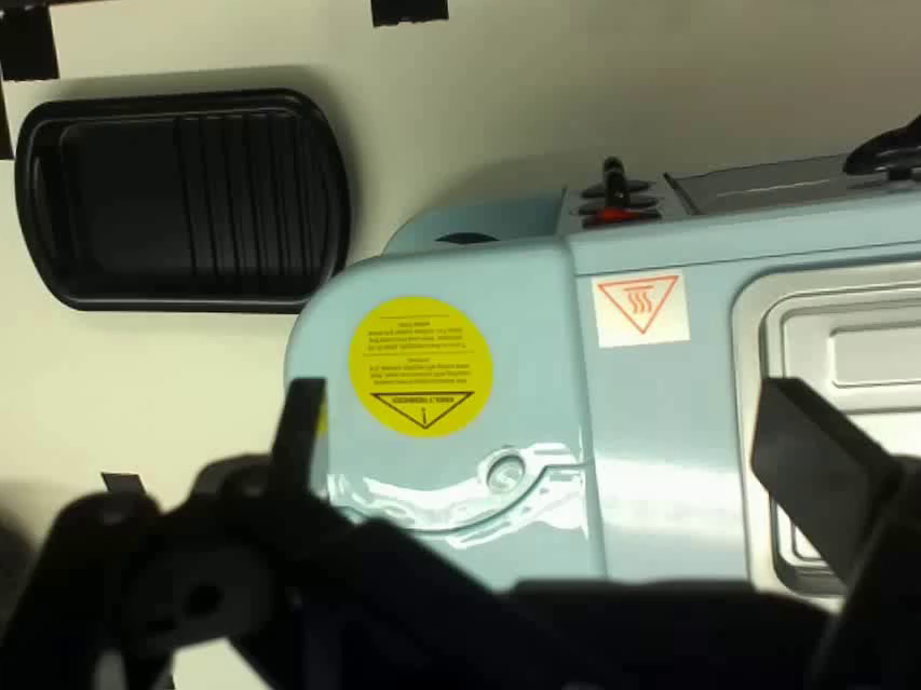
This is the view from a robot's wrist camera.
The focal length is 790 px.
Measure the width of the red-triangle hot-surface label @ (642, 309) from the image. 3.6 cm
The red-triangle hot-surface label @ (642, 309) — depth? 32.2 cm
